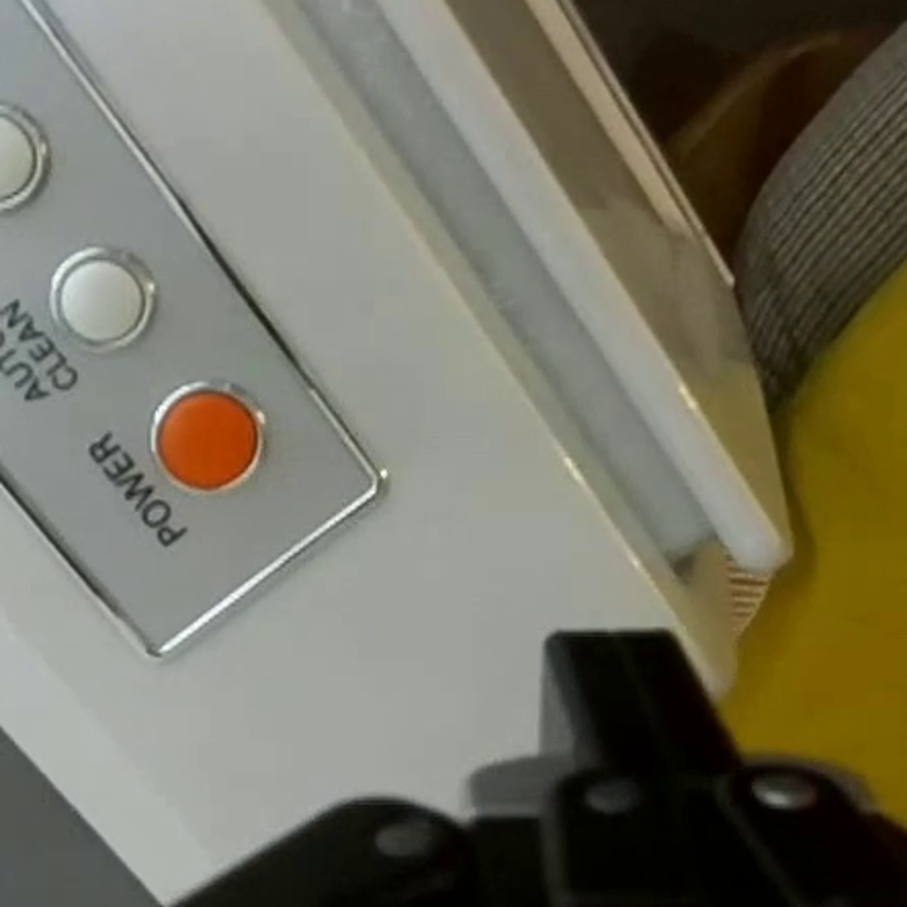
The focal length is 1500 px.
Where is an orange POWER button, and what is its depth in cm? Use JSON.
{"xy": [209, 422], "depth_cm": 23.1}
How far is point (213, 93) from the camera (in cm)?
21.9
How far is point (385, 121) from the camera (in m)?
0.234
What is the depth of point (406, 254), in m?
0.231
